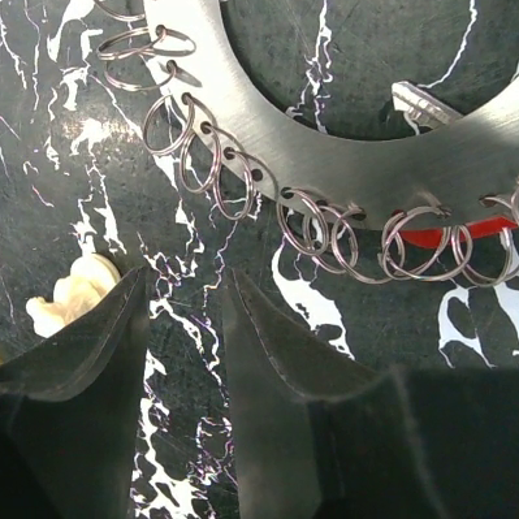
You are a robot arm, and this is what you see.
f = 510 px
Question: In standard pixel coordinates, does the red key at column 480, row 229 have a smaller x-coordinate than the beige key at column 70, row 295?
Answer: no

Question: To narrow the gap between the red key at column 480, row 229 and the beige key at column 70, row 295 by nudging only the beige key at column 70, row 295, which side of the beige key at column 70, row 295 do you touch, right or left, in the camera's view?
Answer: left

